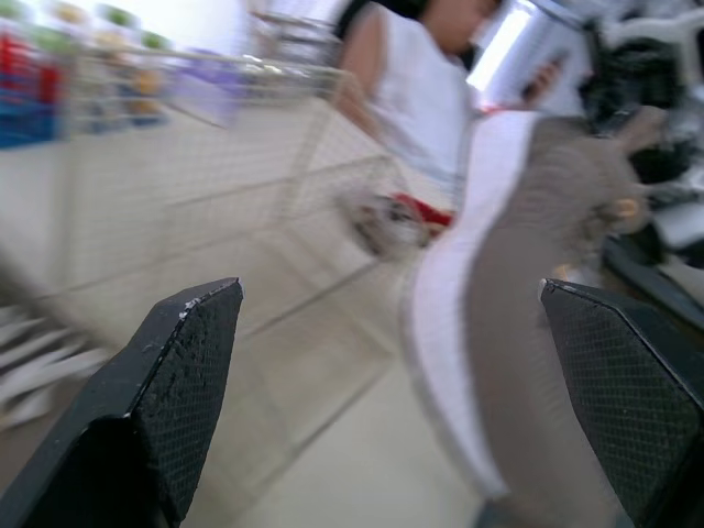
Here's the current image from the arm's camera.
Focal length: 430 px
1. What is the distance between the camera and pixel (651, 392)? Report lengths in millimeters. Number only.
65
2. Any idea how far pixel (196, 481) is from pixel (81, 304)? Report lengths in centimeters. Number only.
34.4
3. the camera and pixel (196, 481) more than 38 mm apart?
Yes
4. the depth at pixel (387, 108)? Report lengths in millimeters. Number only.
1090
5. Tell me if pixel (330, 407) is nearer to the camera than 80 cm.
Yes
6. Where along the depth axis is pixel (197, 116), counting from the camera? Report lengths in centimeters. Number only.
67.1
